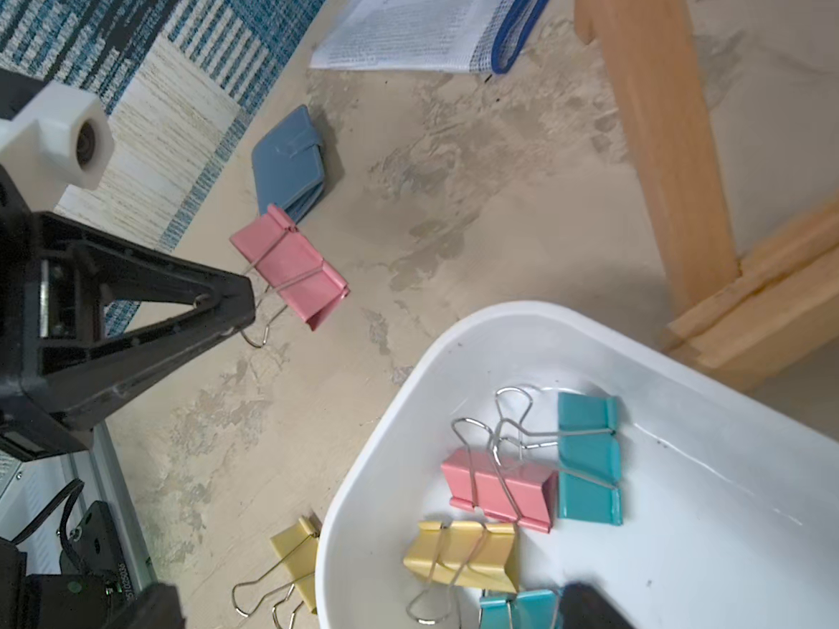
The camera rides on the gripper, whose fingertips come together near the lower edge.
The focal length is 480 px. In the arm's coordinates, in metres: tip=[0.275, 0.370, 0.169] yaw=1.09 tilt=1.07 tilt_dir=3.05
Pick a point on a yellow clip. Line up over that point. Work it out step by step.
Yellow clip: at (493, 570)
Going straight down, the gripper lands at: (579, 617)
Error right in the image ≈ -0.028 m
Error up in the image ≈ 0.017 m
Image right, in the arm's axes = (cos(yaw), sin(yaw)) = (cos(1.09), sin(1.09)) = (0.462, 0.887)
Image up, in the arm's axes = (-sin(yaw), cos(yaw)) = (-0.887, 0.462)
Move = error right × image right + error up × image up = -0.028 × (0.462, 0.887) + 0.017 × (-0.887, 0.462) = (-0.028, -0.017) m
New position = tip + move = (0.275, 0.370) + (-0.028, -0.017) = (0.247, 0.353) m
Length of the move = √((-0.028)² + (-0.017)²) = 0.033 m
Lined up before moving (within 0.02 m)? 0.033 ≥ 0.02, so no
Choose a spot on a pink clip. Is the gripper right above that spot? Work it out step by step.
Pink clip: at (531, 481)
Going straight down, the gripper lands at: (579, 617)
Error right in the image ≈ -0.006 m
Error up in the image ≈ 0.051 m
Image right, in the arm's axes = (cos(yaw), sin(yaw)) = (cos(1.09), sin(1.09)) = (0.462, 0.887)
Image up, in the arm's axes = (-sin(yaw), cos(yaw)) = (-0.887, 0.462)
Move = error right × image right + error up × image up = -0.006 × (0.462, 0.887) + 0.051 × (-0.887, 0.462) = (-0.048, 0.018) m
New position = tip + move = (0.275, 0.370) + (-0.048, 0.018) = (0.227, 0.388) m
Length of the move = √((-0.048)² + 0.018²) = 0.051 m
Lined up (within 0.02 m)? 0.051 ≥ 0.02, so no
